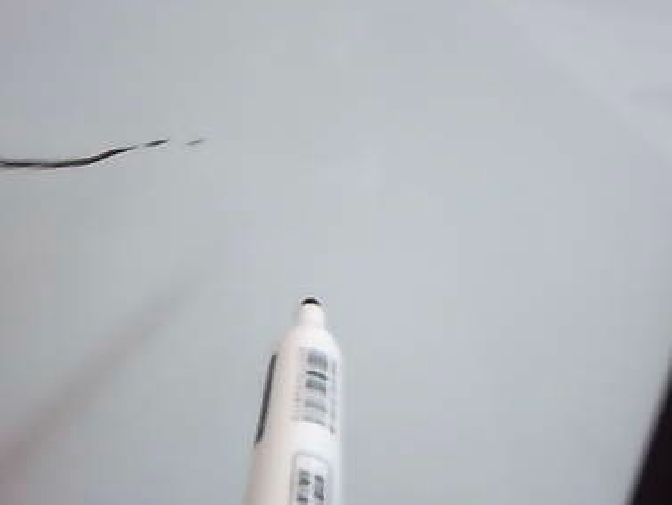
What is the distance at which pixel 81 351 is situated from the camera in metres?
0.343

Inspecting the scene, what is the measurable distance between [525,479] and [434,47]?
7.76 inches

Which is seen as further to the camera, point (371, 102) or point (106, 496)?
point (106, 496)

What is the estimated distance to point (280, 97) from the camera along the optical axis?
0.297 meters

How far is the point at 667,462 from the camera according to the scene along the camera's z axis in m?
0.354

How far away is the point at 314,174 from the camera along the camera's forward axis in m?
0.308

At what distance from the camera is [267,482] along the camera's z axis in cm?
11.4

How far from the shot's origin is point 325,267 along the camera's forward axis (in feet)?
1.062

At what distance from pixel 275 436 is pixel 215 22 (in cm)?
19.8

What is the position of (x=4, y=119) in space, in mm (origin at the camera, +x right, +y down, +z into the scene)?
(-121, -48, 303)

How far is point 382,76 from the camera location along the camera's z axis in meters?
0.293

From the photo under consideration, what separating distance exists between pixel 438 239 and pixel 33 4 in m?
0.167

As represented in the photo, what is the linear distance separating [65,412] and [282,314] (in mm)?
108

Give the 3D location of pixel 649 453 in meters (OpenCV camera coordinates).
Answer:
(0.139, 0.089, 0.356)

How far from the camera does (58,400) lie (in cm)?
35.2

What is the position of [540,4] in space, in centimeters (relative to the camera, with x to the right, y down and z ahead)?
(7.0, -8.4, 28.2)

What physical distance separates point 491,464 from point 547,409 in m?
0.037

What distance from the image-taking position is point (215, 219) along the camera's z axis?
317 mm

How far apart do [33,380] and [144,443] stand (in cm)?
5.4
